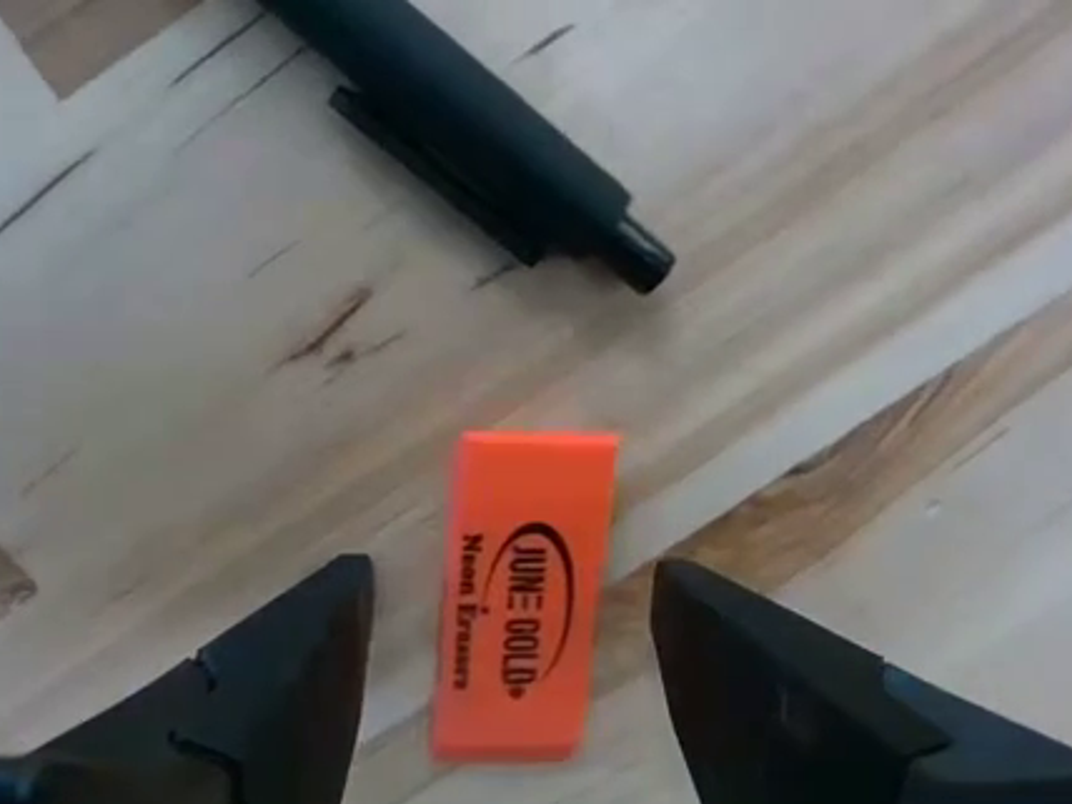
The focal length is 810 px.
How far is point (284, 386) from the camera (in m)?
0.097
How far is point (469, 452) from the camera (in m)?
0.097
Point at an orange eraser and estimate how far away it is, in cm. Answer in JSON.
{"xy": [534, 477], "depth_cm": 9.8}
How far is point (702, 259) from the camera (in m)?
0.098
